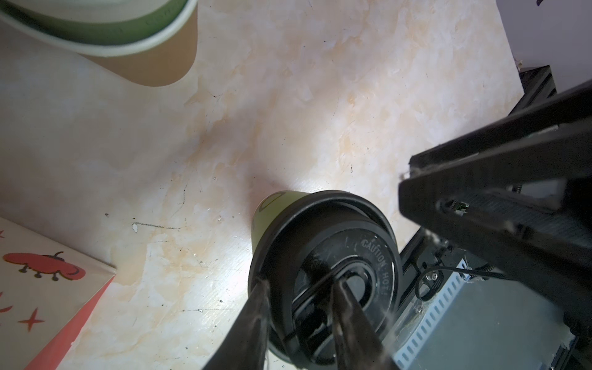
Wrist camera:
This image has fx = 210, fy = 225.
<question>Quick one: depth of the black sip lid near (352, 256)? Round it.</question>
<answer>Somewhere near 10 centimetres.</answer>
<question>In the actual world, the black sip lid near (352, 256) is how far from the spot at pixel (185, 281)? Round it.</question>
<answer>The distance is about 17 centimetres.</answer>
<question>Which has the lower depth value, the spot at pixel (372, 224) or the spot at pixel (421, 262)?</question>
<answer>I'd say the spot at pixel (372, 224).</answer>
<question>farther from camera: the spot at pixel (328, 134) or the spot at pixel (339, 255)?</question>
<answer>The spot at pixel (328, 134), it's more distant.</answer>
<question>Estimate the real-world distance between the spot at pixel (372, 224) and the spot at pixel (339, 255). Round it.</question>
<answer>Somewhere around 2 centimetres.</answer>
